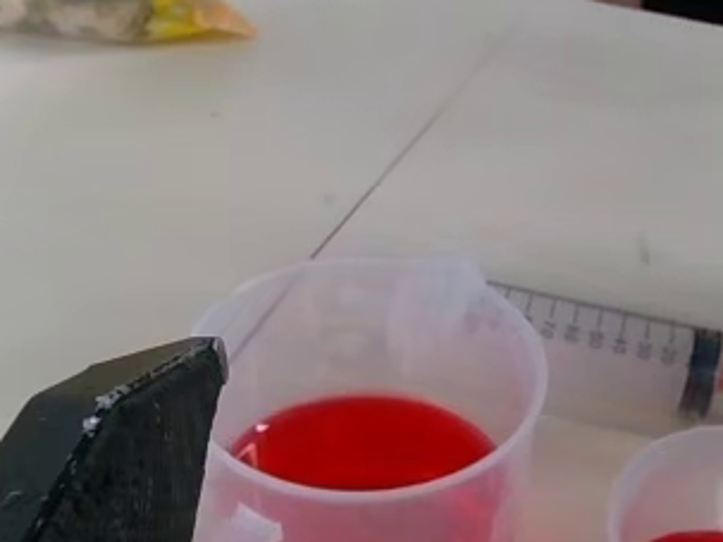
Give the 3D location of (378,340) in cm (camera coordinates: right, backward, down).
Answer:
(0.6, -29.0, 2.2)

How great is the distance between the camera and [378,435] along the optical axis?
0.289 meters

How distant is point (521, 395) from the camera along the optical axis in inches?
9.97

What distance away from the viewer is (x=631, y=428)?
1.170ft

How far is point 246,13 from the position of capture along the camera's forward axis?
69.1cm

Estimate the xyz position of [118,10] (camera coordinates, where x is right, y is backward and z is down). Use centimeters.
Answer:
(-15.1, -61.1, -16.3)

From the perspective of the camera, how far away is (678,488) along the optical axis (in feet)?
0.822

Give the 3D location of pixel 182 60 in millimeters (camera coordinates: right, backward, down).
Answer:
(-113, -620, -134)

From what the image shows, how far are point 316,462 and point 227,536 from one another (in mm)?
76

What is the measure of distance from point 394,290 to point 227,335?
5.0 centimetres

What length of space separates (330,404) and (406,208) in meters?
0.207

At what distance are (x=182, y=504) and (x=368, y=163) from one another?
1.449ft

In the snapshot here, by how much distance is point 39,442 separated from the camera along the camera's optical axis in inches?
2.88

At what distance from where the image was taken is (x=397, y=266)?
0.278 m

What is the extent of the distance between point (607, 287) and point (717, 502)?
187mm

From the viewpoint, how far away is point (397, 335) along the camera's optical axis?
0.288m

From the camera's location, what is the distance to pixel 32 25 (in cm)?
61.8
